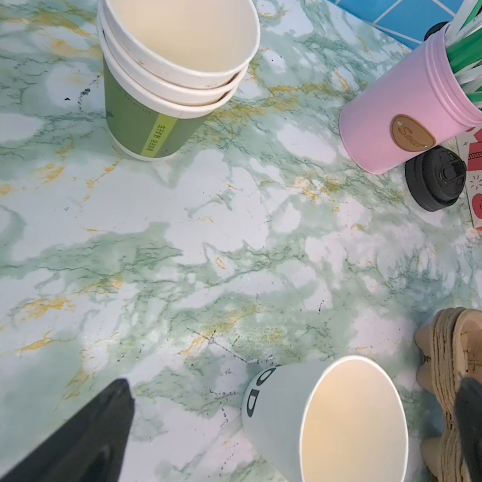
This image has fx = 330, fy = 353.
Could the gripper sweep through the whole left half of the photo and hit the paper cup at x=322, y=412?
no
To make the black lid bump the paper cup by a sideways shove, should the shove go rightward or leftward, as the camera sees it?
leftward
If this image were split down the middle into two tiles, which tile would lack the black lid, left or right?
left
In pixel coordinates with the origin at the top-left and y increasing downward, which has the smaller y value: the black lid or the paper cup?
the black lid
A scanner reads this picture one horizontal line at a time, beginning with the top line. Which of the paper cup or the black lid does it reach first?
the black lid
